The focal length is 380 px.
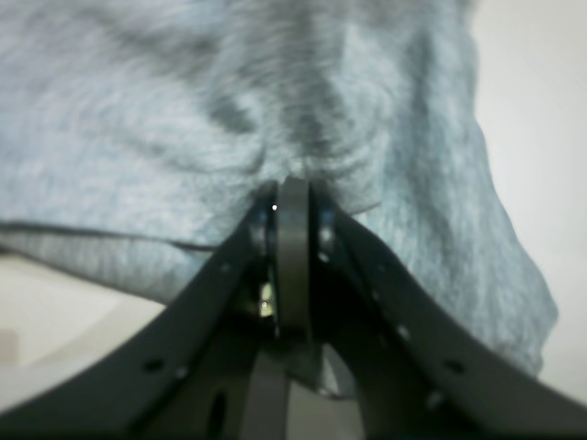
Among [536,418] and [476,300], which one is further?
[476,300]

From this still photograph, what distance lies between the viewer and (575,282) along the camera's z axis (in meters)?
0.121

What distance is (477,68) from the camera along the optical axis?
123 mm

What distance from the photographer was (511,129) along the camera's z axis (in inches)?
4.90

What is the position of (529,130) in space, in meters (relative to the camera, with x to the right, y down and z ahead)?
(0.081, -0.031, 0.125)

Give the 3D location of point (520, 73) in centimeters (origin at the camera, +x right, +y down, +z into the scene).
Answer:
(7.8, -5.1, 12.7)

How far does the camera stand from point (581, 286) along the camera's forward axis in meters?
0.122

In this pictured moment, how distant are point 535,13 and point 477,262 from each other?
9.3cm

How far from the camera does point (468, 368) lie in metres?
0.055

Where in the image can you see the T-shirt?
(87,117)

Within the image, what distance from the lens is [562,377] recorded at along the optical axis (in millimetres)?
118

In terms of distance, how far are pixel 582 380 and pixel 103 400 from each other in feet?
0.465

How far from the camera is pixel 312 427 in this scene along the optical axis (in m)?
0.108

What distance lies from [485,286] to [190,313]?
3.43 inches

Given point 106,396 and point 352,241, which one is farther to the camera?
point 352,241

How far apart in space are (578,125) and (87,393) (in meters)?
0.159

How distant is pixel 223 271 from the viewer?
8.4cm

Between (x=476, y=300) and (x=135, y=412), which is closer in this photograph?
(x=135, y=412)
